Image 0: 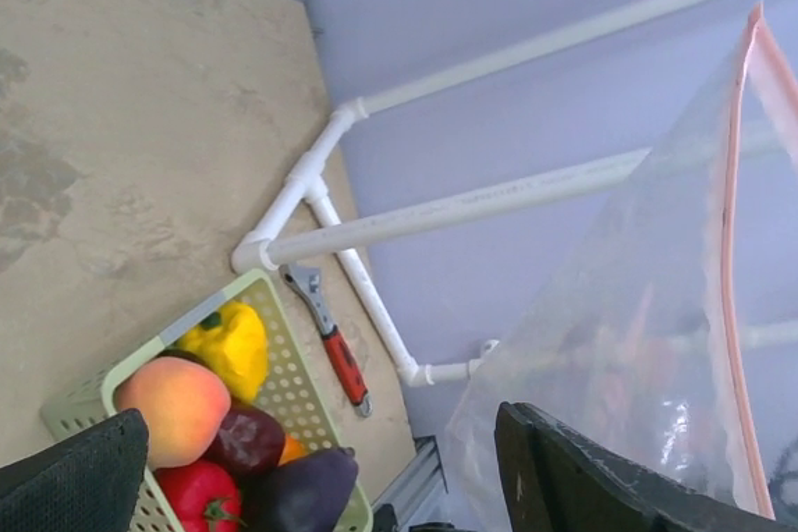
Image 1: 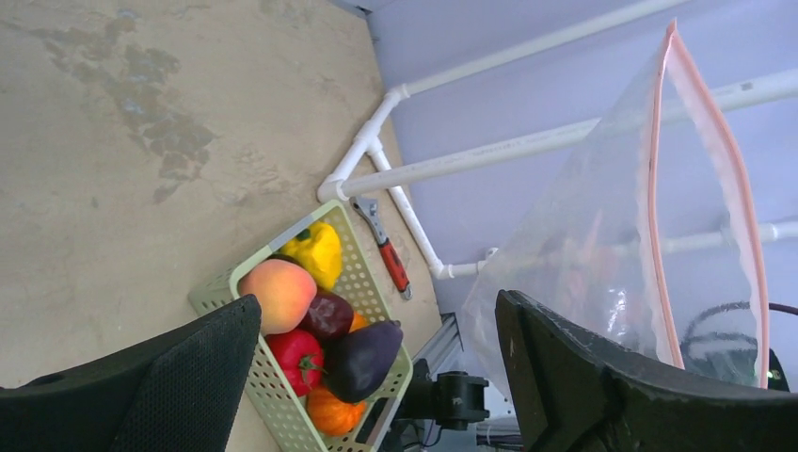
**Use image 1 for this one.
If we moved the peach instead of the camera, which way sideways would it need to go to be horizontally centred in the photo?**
right

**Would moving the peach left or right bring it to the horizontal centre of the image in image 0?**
right

